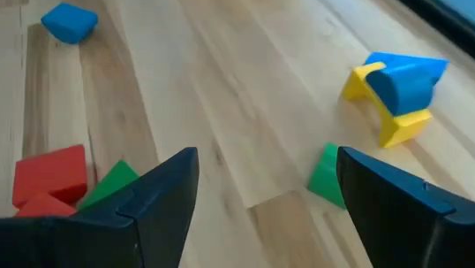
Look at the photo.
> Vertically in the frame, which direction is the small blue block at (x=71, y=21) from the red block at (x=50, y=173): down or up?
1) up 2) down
1) up
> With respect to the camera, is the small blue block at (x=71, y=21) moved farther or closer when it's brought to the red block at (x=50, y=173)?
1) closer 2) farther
1) closer
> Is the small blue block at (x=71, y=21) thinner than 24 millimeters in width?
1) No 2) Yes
1) No
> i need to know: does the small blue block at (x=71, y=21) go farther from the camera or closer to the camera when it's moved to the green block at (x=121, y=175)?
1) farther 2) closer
2) closer
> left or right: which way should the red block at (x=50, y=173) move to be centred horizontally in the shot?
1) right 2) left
1) right
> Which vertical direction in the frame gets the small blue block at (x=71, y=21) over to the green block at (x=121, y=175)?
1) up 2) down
2) down
